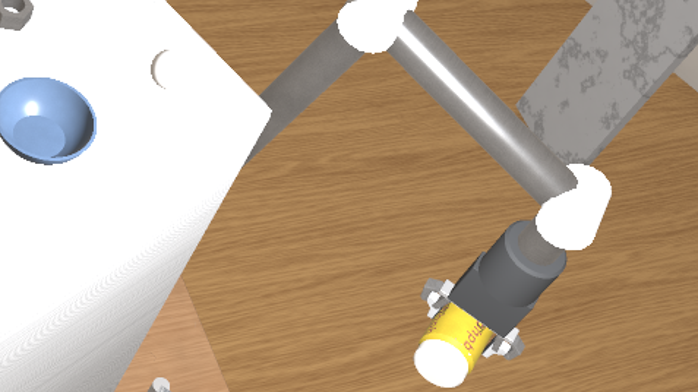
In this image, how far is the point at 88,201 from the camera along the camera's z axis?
109.1 cm

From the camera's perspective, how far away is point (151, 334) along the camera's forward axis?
174.0 centimetres

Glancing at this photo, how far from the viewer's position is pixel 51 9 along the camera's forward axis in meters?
1.193

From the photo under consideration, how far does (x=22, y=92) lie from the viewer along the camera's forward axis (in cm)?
110.3

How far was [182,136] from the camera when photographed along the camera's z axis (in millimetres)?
1168

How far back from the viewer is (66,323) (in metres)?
1.247

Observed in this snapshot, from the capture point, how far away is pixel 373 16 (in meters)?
1.179

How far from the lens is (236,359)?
2.847 m
